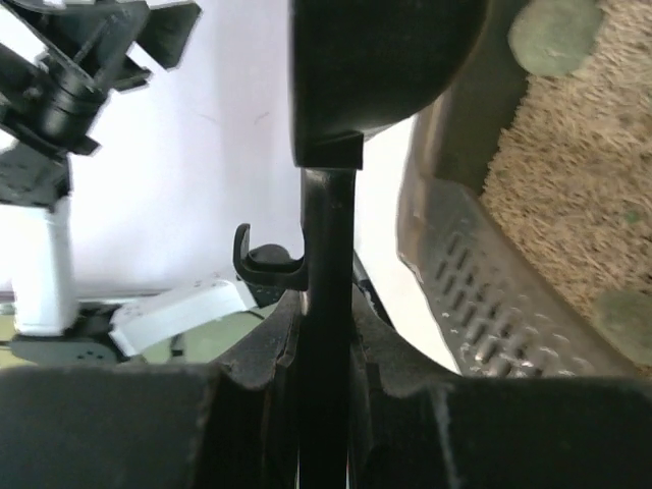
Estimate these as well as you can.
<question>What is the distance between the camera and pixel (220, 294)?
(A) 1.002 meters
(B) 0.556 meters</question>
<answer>B</answer>
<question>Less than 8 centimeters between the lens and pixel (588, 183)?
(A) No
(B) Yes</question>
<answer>A</answer>
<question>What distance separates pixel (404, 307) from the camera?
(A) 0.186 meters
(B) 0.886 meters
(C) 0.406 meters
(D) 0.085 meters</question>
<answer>C</answer>
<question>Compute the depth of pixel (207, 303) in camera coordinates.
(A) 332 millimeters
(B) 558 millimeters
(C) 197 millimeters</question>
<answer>B</answer>
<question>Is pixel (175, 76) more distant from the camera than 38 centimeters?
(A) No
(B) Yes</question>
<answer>B</answer>
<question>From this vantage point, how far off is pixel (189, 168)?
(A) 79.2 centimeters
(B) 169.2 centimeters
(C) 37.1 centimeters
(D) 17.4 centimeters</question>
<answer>A</answer>
